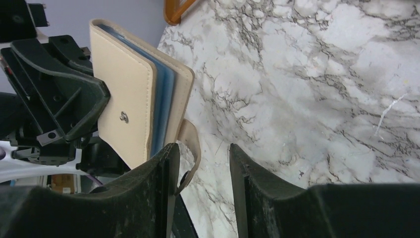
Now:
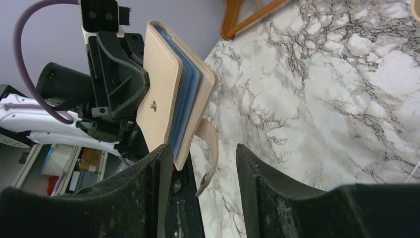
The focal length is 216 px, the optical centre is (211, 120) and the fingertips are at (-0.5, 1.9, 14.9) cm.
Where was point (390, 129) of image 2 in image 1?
[351, 85]
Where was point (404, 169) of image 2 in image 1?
[372, 121]
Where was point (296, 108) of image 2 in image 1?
[258, 82]
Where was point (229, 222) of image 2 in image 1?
[216, 213]
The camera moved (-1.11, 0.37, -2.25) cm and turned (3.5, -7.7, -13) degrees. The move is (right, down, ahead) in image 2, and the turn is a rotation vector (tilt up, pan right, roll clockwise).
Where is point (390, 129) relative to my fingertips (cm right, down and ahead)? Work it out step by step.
Match in image 1: (351, 85)
Lens distortion: small
With the camera's turn undone = (351, 85) rotated by (-3.5, 7.7, 13) degrees = (399, 134)
Shift in x = 399 − 390 = 9 px, too small to triangulate
Depth by eye ≈ 21.3 cm
Right of the camera ≈ 17.9 cm
Down from the camera ≈ 0.9 cm
From the fingertips = (right, down, depth) − fingertips = (17.9, 0.9, 21.3) − (-0.5, 1.9, 14.9) = (18.4, -1.0, 6.4) cm
Would the fingertips close on that exact spot? no
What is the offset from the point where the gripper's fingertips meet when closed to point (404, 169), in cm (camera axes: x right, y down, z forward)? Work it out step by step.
Match in image 1: (372, 121)
Lens distortion: too large to triangulate
Depth by eye ≈ 19.3 cm
Right of the camera ≈ 17.6 cm
Down from the camera ≈ 4.5 cm
From the fingertips = (right, down, depth) − fingertips = (17.6, 4.5, 19.3) − (-0.5, 1.9, 14.9) = (18.1, 2.6, 4.4) cm
Would the fingertips close on that exact spot? no
